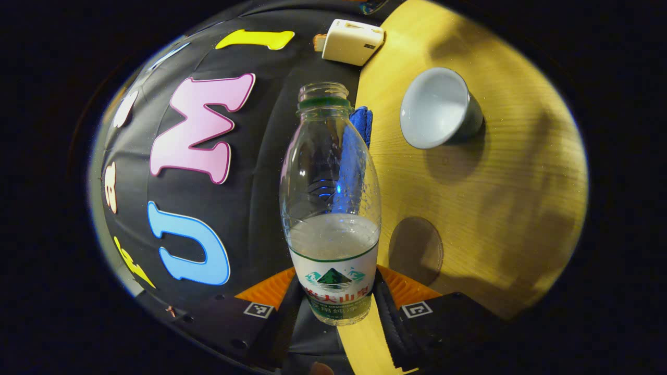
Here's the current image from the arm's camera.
What is the depth value of the surface at (348, 75)?
A) 2218 millimeters
B) 1291 millimeters
C) 438 millimeters
D) 752 millimeters
Answer: C) 438 millimeters
Need the closer of the surface at (236, 277) and the surface at (414, 207) to the camera.
A) the surface at (236, 277)
B) the surface at (414, 207)
Answer: B) the surface at (414, 207)
Calculate the distance from the surface at (355, 156) to the surface at (414, 207).
A) 94 millimeters
B) 144 millimeters
Answer: B) 144 millimeters
I wonder if the surface at (355, 156) is further away from the camera than the surface at (283, 255).
A) Yes
B) No
Answer: B) No
